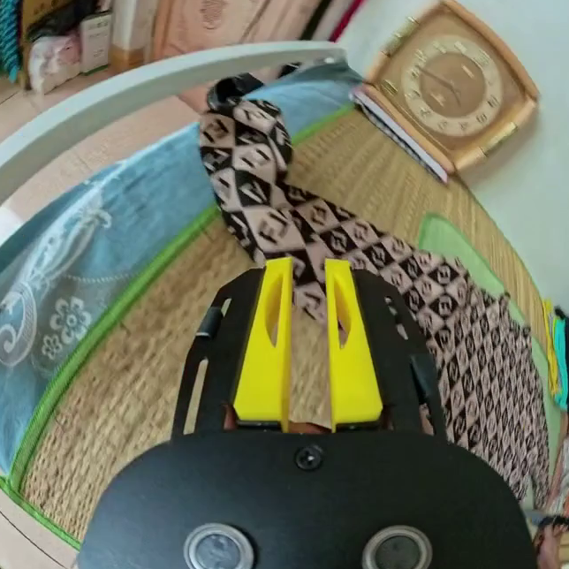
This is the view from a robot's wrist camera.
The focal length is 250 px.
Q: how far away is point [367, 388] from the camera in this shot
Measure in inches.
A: The camera sees point [367, 388] at a depth of 2.7 in.
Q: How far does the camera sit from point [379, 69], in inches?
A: In this image, the depth of point [379, 69] is roughly 17.6 in.
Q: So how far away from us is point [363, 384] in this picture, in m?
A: From the viewpoint of this photo, point [363, 384] is 0.069 m away.
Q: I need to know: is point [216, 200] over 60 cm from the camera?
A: no
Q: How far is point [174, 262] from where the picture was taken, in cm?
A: In camera coordinates, point [174, 262] has a depth of 23.8 cm.
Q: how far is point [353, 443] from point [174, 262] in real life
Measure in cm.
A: The straight-line distance between point [174, 262] and point [353, 443] is 23.4 cm.
